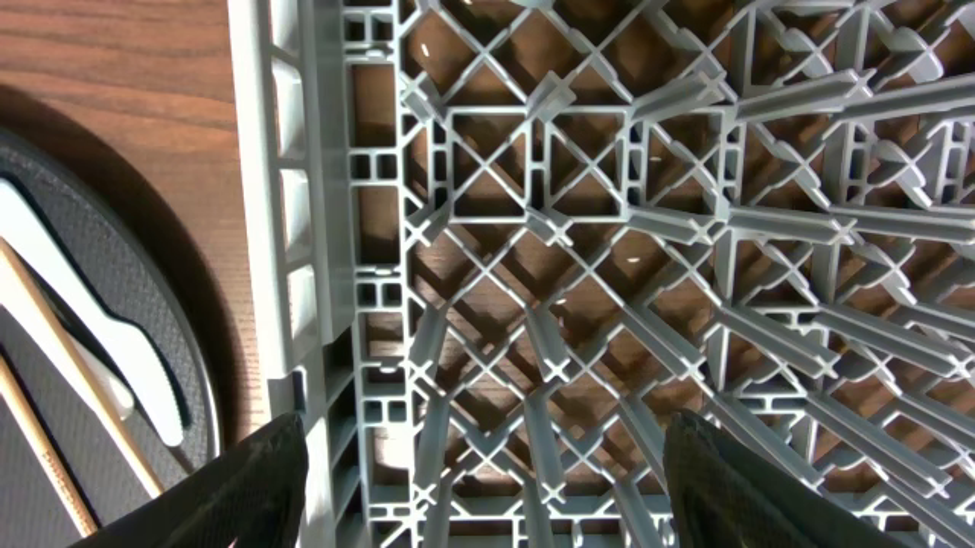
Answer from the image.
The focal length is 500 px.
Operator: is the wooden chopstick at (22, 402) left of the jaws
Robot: Yes.
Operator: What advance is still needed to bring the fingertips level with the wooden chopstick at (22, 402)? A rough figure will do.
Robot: About 6 inches.
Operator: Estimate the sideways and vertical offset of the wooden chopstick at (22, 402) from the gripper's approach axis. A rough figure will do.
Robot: 11 inches left, then 5 inches down.
